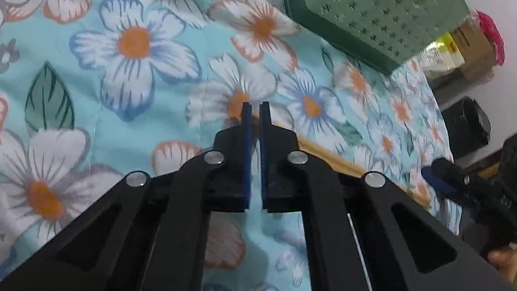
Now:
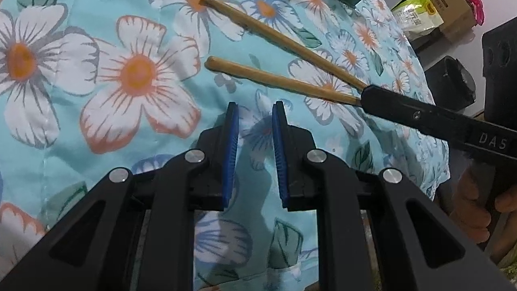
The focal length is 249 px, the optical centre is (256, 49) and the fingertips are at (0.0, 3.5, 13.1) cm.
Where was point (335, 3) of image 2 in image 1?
[375, 76]
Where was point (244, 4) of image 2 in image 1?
[289, 106]
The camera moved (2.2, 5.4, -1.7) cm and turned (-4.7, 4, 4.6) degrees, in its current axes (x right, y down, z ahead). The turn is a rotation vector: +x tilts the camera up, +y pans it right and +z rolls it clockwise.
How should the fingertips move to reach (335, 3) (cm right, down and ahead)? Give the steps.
Match in image 1: (375, 76)
Lens distortion: too large to triangulate
Depth by eye ≈ 27.8 cm
Right of the camera ≈ 9.3 cm
Down from the camera ≈ -5.4 cm
From the fingertips = (right, down, depth) - fingertips = (9.3, -5.4, 27.8) - (0.0, 3.5, 13.1) = (9.3, -8.9, 14.7) cm
Between the fingers? no
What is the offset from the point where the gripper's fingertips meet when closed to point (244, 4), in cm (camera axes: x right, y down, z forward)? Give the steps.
Match in image 1: (289, 106)
Lens distortion: small
Without the rotation = (289, 106) rotated by (4.7, -4, -4.6) degrees = (275, 82)
Shift in y = 82 - 4 = 78 px
Pixels from centre = 82 - 49 = 33 px
Depth = (focal length * move down - pixels from centre * move ahead) / shift = (249 * 5.4 - 33 * (-1.7)) / 78 = (1344.6 - (-56.1)) / 78 = 1400.7 / 78 = 18.0 cm
Right of the camera = (x - centre x) * depth / focal length = (244 - 256) * 18.0 / 249 = -0.9 cm
Down from the camera = (y - centre y) * depth / focal length = (4 - 49) * 18.0 / 249 = -3.3 cm
From the fingertips = (right, down, depth) - fingertips = (-0.9, -3.3, 18.0) - (0.0, 3.5, 13.1) = (-0.9, -6.8, 4.9) cm
Between the fingers? no
